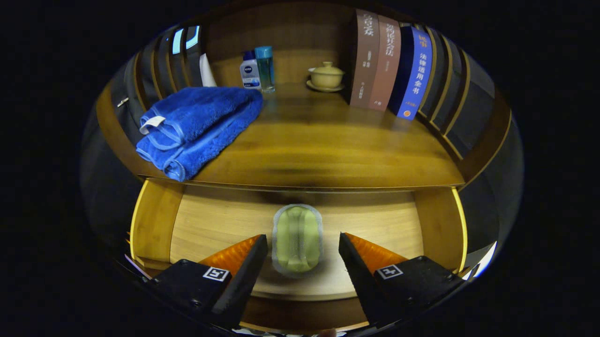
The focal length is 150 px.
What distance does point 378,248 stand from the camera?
9.9 centimetres

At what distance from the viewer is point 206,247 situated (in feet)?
0.638

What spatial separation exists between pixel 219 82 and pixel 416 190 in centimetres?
53.7

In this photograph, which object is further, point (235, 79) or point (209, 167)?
point (235, 79)

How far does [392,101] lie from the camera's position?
0.231 meters

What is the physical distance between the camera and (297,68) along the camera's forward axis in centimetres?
30.1

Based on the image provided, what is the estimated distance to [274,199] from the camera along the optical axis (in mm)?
249

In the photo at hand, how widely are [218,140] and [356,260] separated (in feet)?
0.664

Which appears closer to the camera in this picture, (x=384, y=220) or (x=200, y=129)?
(x=200, y=129)

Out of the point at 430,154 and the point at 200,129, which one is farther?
the point at 430,154

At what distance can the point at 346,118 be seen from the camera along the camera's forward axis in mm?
221

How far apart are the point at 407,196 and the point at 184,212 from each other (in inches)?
17.44

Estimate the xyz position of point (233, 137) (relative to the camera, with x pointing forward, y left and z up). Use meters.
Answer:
(0.185, 0.094, 0.057)

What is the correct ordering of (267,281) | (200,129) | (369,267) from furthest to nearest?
(267,281), (200,129), (369,267)

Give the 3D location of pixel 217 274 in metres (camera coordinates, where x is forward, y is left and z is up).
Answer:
(0.058, 0.049, -0.065)

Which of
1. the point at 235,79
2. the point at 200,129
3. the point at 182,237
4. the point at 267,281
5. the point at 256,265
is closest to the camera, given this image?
the point at 256,265

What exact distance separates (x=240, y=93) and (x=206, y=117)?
0.227 ft

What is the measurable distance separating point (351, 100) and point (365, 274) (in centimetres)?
28.5

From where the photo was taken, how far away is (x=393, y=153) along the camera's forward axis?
0.171 metres

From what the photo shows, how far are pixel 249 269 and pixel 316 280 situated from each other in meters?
0.144

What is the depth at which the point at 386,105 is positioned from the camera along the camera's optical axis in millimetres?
231

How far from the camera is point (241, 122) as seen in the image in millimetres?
196

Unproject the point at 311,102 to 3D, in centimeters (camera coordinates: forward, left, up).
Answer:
(25.7, -1.6, 15.6)
